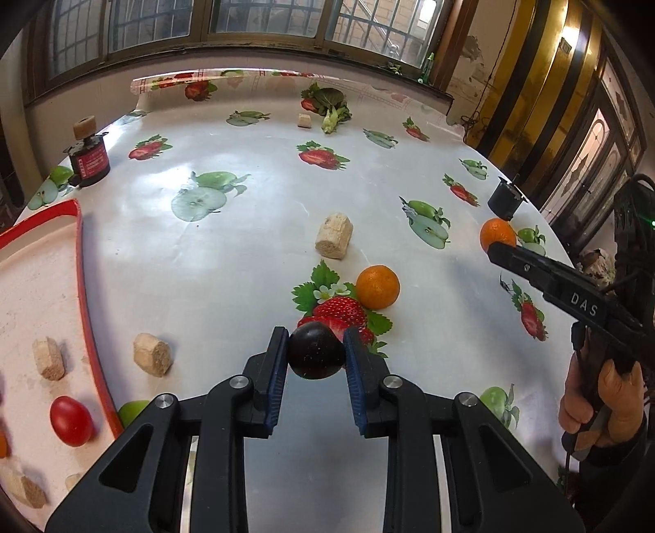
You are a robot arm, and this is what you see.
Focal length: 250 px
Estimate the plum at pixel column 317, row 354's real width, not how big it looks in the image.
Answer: I'd say 2.5 centimeters.
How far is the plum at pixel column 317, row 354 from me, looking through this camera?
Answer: Roughly 10.8 centimeters.
